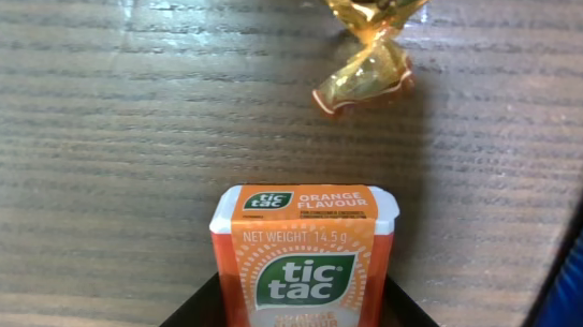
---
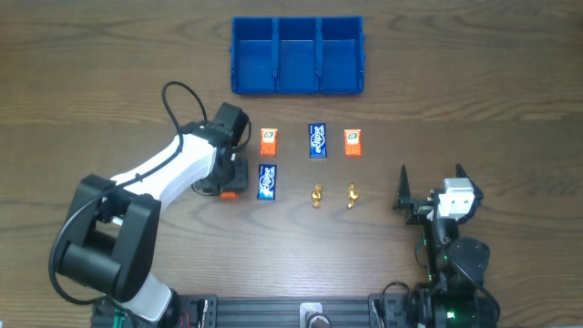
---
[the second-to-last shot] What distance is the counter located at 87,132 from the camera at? 7.9 cm.
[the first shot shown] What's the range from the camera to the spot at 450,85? 7.3 cm.
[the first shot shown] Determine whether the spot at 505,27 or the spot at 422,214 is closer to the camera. The spot at 505,27.
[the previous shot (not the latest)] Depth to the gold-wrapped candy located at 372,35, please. 7.0 cm.
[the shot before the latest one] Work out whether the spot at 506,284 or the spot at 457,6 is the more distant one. The spot at 506,284.
